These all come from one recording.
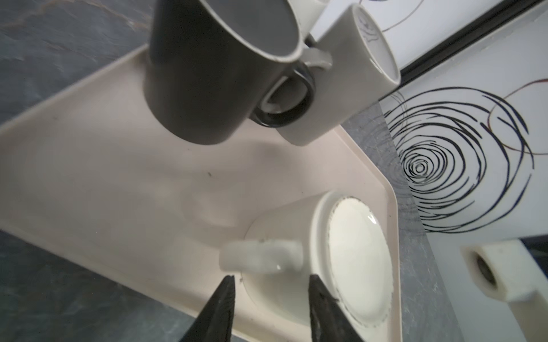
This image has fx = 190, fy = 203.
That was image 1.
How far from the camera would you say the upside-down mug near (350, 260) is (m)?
approximately 0.113 meters
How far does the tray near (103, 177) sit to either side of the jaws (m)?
left 0.103 meters
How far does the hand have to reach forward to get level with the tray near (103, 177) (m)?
approximately 0.045 meters
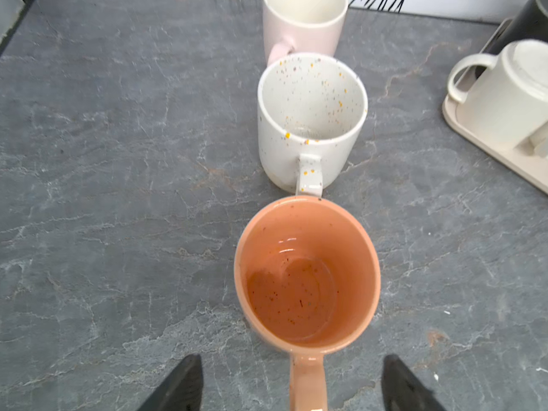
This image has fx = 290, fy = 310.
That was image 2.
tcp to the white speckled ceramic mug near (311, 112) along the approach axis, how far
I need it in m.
approximately 0.246 meters
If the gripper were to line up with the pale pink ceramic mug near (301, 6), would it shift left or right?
right
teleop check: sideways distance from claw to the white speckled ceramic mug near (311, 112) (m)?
right 0.024 meters
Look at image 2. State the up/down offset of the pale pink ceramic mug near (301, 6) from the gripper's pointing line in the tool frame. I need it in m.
up 0.127 meters
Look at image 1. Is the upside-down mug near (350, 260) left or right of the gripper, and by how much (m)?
right 0.047 meters
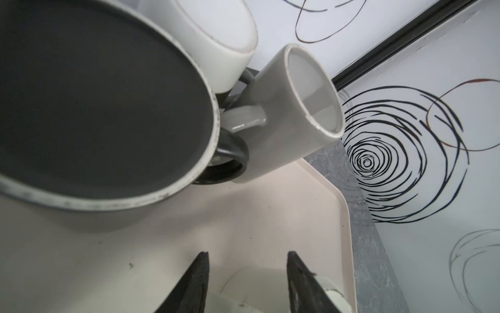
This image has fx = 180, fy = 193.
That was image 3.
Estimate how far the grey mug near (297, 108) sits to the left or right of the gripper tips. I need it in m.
right 0.032 meters
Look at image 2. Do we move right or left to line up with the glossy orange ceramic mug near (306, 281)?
right
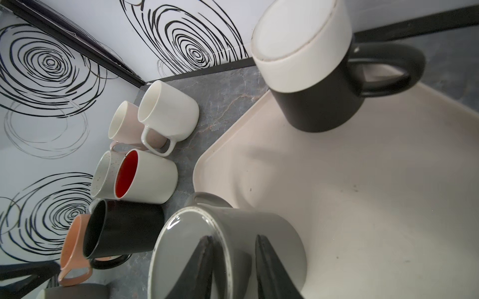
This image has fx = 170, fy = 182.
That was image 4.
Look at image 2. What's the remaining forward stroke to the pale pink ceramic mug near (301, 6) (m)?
approximately 0.291 meters
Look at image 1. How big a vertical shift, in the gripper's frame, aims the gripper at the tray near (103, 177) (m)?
up 0.033 meters
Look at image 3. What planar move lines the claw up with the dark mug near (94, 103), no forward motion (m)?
left 0.049 meters, up 0.077 meters
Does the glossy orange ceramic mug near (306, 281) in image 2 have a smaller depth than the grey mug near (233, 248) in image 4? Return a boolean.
false
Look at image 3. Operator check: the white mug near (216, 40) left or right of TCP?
left
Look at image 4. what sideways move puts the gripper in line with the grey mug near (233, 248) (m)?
right 0.001 meters
